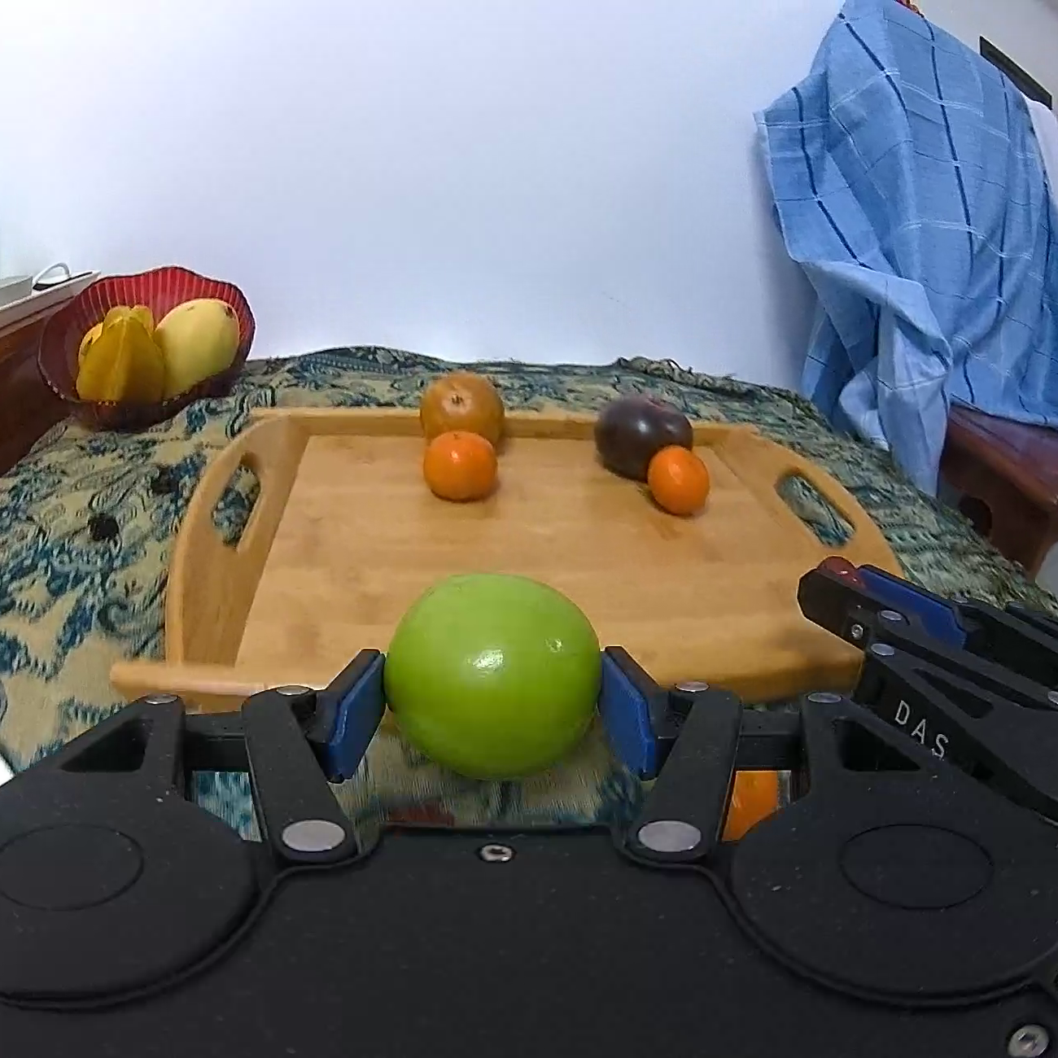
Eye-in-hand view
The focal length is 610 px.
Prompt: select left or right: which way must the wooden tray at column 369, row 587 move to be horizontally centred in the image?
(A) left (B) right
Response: B

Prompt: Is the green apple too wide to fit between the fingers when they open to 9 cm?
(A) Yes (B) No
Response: B

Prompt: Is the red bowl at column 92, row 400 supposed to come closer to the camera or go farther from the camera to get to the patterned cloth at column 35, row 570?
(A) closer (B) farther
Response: A

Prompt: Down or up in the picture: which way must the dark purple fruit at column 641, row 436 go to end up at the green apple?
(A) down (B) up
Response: A

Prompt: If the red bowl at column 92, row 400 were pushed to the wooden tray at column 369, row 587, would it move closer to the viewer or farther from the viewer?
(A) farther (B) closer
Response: B

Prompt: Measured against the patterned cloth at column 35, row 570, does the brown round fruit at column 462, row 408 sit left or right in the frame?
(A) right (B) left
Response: A

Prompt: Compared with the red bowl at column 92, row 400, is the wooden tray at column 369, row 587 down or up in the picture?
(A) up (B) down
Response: B

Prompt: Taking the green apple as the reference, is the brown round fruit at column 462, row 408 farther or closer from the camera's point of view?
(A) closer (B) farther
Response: B

